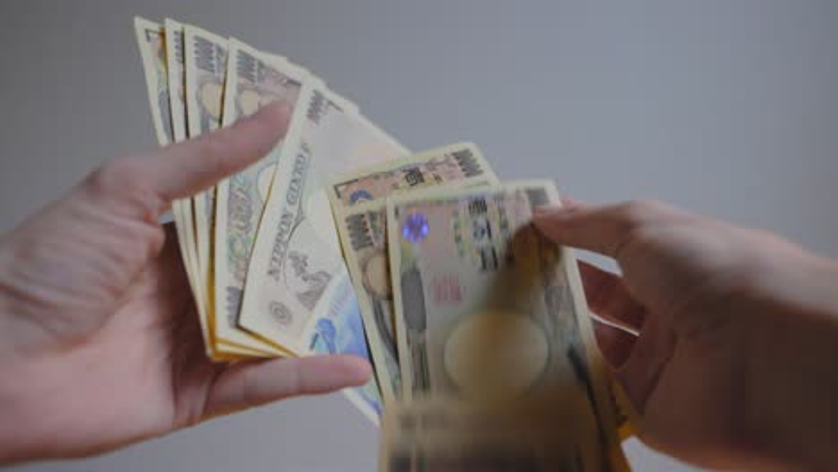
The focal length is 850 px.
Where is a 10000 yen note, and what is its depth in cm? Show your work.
Pixel: (249, 183)
Endpoints: (224, 337), (264, 54)
Apparent size = √((264 − 224)² + (337 − 54)²) = 286 px
Physical size ≈ 14.0 cm
Distance from the camera = focal length × physical size / apparent size = 850 × 14.0 / 286 = 41.6 cm
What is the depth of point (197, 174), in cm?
36.2
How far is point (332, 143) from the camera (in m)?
0.458
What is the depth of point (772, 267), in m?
0.345
